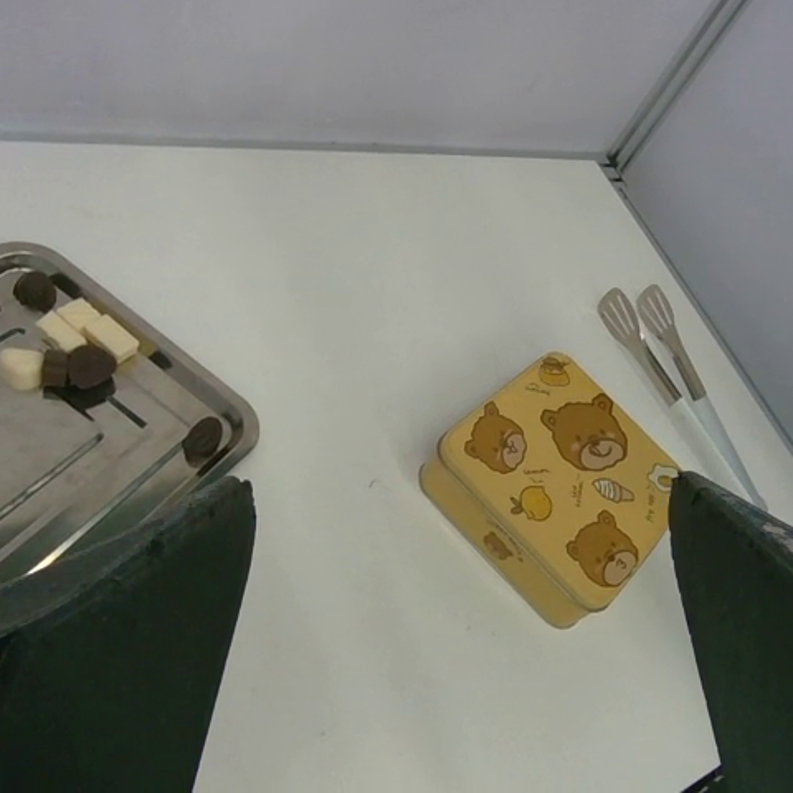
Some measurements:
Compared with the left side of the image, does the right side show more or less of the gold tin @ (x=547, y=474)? more
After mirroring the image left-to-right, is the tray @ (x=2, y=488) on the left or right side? right
